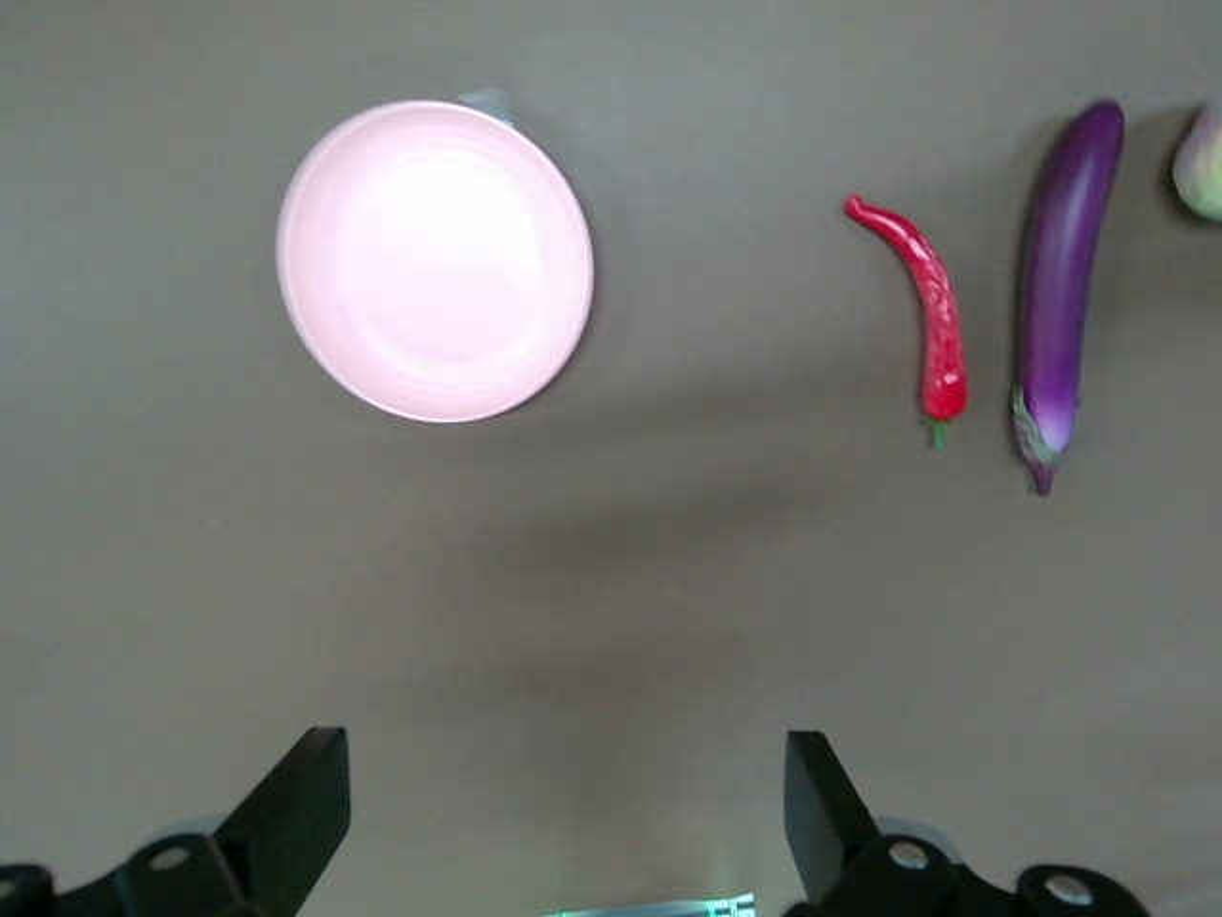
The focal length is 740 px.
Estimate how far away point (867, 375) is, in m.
0.51
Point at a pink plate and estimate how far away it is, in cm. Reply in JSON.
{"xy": [436, 262], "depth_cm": 48.2}
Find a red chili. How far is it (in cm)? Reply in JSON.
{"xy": [932, 304], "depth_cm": 48.0}
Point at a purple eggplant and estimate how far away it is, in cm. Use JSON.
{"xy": [1064, 270], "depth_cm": 45.8}
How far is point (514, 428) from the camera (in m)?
0.52
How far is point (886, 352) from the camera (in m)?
0.51
